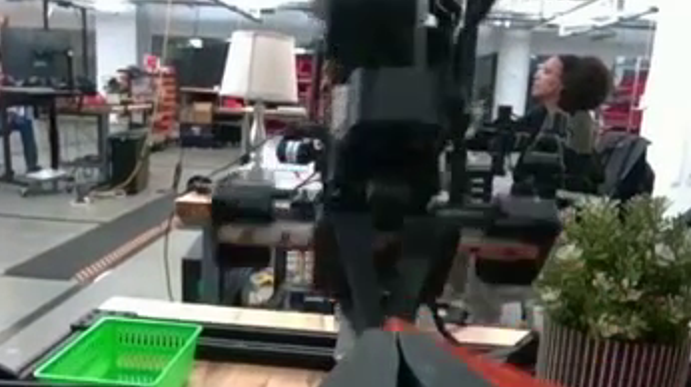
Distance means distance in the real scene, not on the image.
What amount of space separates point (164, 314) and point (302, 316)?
18.0 centimetres

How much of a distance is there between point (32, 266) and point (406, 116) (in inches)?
146.40

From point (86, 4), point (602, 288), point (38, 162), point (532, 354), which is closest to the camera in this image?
point (602, 288)

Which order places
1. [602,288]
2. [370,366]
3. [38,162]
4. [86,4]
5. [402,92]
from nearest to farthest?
[370,366], [402,92], [602,288], [86,4], [38,162]

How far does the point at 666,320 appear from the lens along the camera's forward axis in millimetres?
532

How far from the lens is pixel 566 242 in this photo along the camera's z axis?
584 mm

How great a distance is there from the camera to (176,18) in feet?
16.169

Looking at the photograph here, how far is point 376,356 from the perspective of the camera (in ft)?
0.296

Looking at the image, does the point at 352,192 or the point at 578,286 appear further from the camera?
the point at 578,286

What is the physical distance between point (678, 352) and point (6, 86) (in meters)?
5.357

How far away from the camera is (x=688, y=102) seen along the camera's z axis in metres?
3.627

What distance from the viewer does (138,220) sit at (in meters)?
4.642

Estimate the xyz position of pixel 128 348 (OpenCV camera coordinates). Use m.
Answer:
(-0.236, 0.169, 0.690)

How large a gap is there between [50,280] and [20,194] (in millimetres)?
2193

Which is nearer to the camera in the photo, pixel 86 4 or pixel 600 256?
pixel 600 256

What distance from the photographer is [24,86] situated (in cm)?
499.0

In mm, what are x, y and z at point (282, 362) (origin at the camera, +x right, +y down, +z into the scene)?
(-73, 195, 732)

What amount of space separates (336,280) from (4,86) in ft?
17.645

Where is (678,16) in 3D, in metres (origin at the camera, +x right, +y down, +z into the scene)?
(1.831, -0.968, 3.638)

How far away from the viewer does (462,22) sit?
0.352 meters

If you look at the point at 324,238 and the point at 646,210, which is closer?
the point at 324,238

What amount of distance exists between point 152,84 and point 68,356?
15.388ft

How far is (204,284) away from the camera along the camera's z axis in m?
1.942
